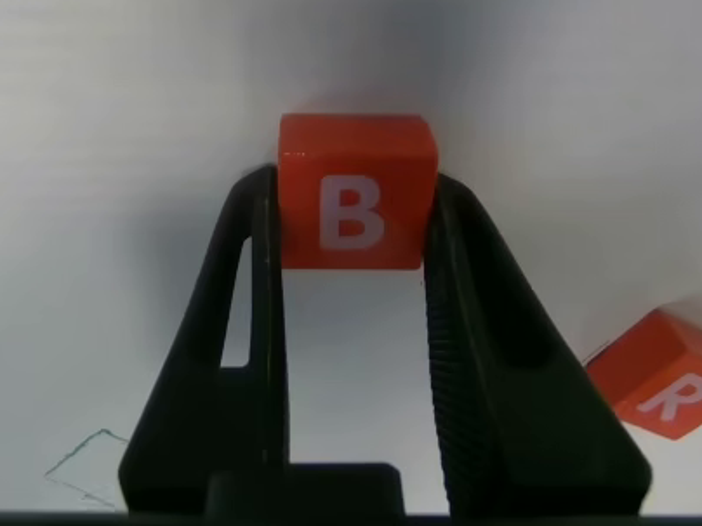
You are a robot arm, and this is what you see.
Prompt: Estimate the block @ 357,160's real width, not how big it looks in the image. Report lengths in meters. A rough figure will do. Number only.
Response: 0.03

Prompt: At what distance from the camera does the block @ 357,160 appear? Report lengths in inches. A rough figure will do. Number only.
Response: 4

